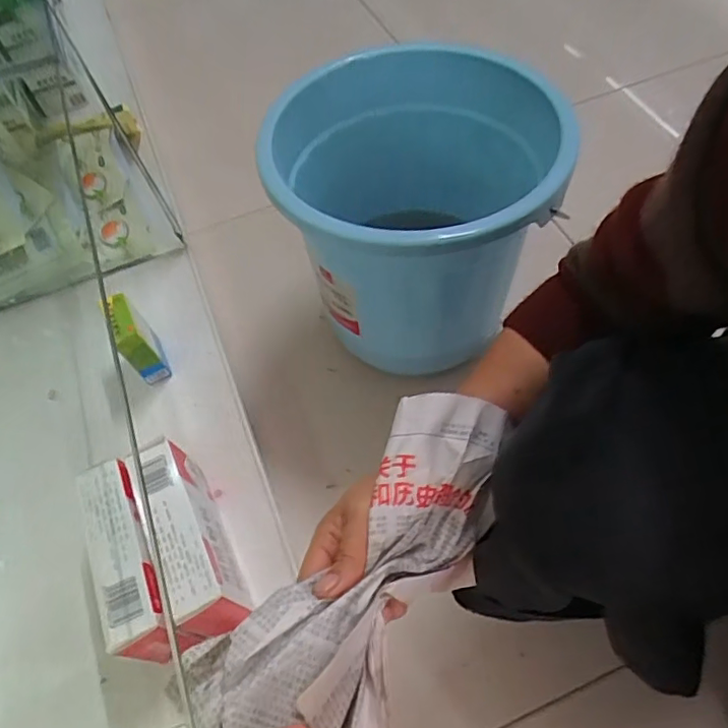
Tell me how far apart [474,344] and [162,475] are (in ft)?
1.354

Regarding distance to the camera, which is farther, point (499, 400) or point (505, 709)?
point (505, 709)

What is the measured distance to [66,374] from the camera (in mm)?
702

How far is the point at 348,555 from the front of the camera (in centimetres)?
35.6

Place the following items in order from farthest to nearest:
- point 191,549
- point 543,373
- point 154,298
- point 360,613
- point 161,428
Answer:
point 154,298 → point 161,428 → point 191,549 → point 543,373 → point 360,613

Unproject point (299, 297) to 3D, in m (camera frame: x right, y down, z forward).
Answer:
(-0.107, -0.111, 0.952)

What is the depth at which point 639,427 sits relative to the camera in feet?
0.986

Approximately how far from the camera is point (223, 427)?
636 millimetres

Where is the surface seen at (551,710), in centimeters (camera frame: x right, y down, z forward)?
(18.1, 33.4, 55.1)

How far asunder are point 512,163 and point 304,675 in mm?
660

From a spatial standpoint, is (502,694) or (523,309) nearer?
(523,309)

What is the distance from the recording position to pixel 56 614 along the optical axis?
57.7 cm

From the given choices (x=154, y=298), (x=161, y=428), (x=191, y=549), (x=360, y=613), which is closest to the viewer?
(x=360, y=613)

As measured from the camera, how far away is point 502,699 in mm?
564

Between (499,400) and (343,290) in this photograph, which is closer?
(499,400)

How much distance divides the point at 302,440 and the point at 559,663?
385mm

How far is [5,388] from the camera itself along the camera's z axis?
27.61 inches

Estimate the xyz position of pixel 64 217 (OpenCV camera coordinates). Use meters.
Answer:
(-0.392, -0.192, 0.749)

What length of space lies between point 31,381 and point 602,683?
715mm

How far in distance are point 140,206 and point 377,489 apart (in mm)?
647

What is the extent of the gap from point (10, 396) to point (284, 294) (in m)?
0.420

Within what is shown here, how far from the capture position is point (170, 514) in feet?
1.599

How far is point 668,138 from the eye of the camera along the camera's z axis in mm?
1090
